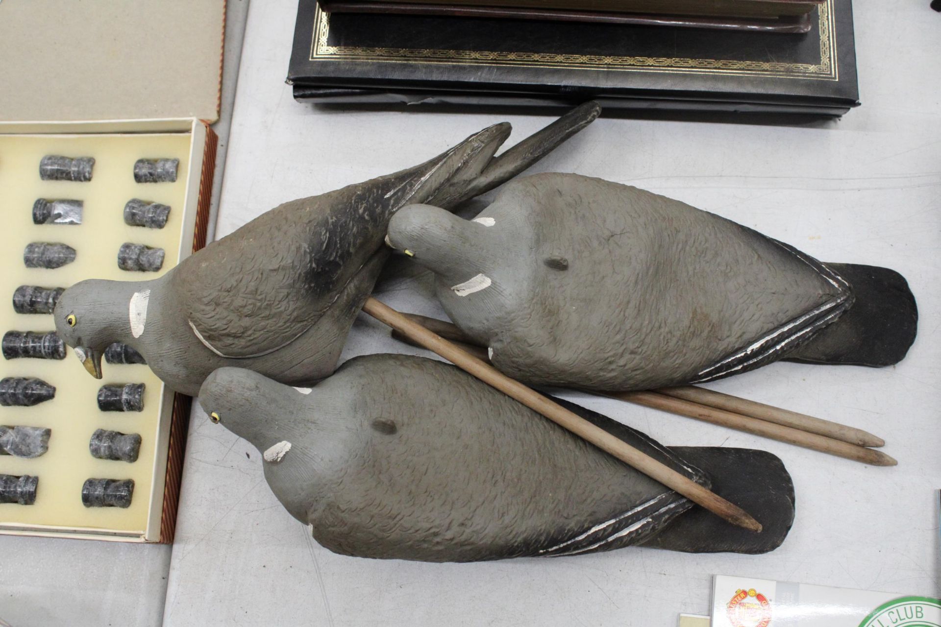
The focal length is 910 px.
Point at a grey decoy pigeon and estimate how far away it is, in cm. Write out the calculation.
Position in the image: (477, 467)
Endpoints: (200, 401), (792, 519)
Size in pixels = sqrt((792 - 200)**2 + (519 - 401)**2) = 604 px
Physical size ~ 37.7 cm
Depth = focal length * physical size / size in pixels = 910 * 37.7 / 604 = 56.8 cm
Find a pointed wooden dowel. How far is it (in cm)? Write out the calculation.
Position in the image: (724, 404)
Endpoints: (392, 333), (893, 461)
Size in pixels = sqrt((893 - 392)**2 + (461 - 333)**2) = 517 px
Physical size ~ 35.4 cm
Depth = focal length * physical size / size in pixels = 910 * 35.4 / 517 = 62.3 cm
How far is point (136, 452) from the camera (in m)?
0.666
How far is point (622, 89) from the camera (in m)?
0.662
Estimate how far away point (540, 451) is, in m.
0.586
